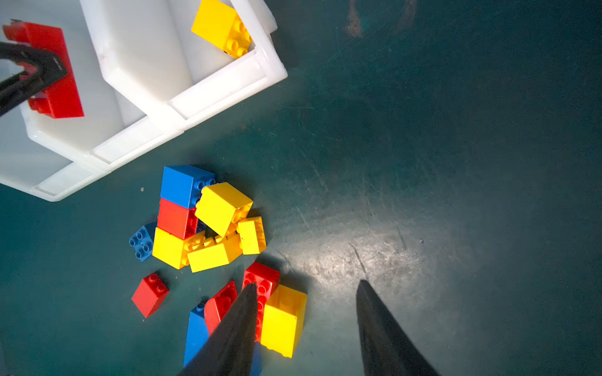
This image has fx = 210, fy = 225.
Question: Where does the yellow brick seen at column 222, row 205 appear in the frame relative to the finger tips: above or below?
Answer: above

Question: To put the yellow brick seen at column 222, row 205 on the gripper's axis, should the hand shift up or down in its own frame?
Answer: down

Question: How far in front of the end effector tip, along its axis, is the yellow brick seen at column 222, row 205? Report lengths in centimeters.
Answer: 10.8 centimeters

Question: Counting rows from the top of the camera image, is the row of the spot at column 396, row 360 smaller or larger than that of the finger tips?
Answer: larger

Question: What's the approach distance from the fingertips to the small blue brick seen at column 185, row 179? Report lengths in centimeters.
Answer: 12.9 centimeters

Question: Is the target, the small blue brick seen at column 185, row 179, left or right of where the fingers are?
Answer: left

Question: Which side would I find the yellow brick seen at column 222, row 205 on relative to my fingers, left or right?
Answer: left

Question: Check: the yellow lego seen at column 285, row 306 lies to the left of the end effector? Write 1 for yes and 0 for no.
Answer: 1

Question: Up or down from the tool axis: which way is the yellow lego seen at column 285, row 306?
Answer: down

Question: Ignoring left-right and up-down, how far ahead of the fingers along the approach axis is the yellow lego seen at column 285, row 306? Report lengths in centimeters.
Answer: 6.4 centimeters

